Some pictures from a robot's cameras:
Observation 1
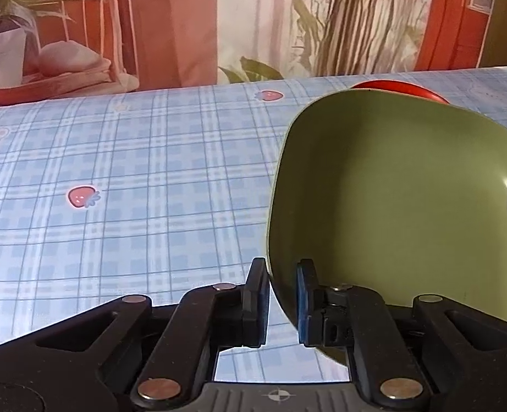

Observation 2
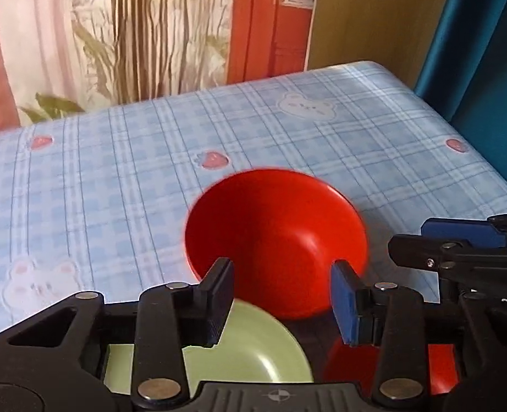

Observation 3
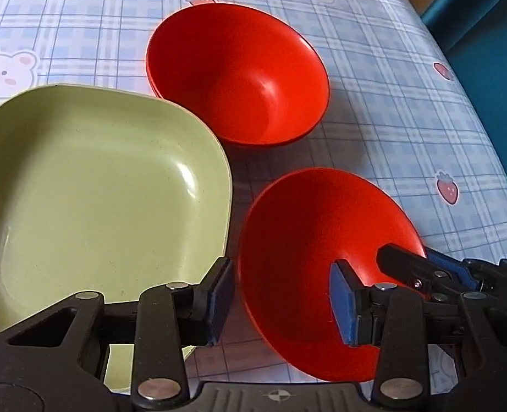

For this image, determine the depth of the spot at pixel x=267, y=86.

28.1 centimeters

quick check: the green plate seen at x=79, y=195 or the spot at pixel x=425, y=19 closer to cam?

the green plate seen at x=79, y=195

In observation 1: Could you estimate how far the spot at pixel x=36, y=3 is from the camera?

40.2 centimeters

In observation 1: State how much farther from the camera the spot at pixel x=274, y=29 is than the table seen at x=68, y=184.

15.3 centimeters

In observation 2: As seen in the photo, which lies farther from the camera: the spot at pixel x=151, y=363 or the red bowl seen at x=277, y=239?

the red bowl seen at x=277, y=239

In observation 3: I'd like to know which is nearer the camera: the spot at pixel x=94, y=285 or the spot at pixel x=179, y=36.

the spot at pixel x=94, y=285

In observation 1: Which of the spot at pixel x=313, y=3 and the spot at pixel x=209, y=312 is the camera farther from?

the spot at pixel x=313, y=3

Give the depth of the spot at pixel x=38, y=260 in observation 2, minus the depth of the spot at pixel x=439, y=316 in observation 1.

19.3 centimeters

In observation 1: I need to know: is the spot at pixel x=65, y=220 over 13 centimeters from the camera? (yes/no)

yes

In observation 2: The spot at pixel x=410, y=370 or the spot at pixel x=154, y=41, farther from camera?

the spot at pixel x=154, y=41

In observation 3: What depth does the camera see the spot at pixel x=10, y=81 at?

23.3 centimeters

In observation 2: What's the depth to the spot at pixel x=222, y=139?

38.2 centimeters

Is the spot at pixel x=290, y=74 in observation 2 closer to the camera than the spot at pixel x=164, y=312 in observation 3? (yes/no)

no

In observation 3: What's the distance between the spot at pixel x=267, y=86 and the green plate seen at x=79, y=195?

14.7 centimeters

